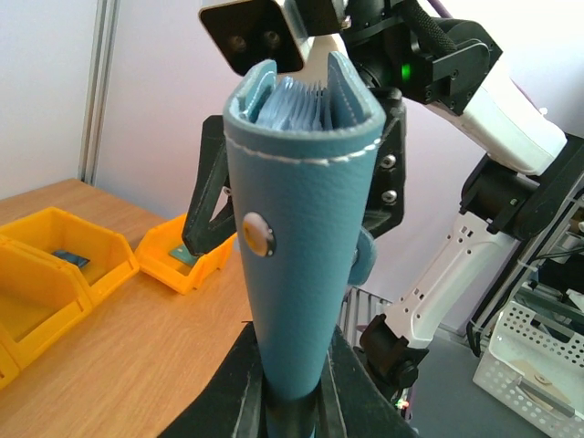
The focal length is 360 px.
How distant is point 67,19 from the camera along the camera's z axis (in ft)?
2.237

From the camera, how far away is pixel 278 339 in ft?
0.201

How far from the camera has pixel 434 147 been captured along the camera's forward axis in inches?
28.18

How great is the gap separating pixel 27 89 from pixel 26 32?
0.330 ft

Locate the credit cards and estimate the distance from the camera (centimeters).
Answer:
(297, 100), 6.5 centimeters

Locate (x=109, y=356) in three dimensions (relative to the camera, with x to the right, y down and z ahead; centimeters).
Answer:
(-24.6, 19.2, 48.7)

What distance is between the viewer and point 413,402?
602 millimetres

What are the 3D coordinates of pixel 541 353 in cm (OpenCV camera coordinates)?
(59.2, 32.1, 82.8)

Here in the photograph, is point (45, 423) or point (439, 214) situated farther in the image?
point (439, 214)

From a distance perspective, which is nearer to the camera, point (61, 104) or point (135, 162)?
point (61, 104)

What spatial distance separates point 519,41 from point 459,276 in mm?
460

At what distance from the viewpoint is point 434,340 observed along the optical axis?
786mm

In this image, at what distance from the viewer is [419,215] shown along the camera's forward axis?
2.533 ft

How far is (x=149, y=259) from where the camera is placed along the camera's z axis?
0.628 metres

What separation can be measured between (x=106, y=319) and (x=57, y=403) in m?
0.139

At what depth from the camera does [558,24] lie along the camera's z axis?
0.602m

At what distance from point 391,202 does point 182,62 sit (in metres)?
0.720

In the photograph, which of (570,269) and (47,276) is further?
(570,269)
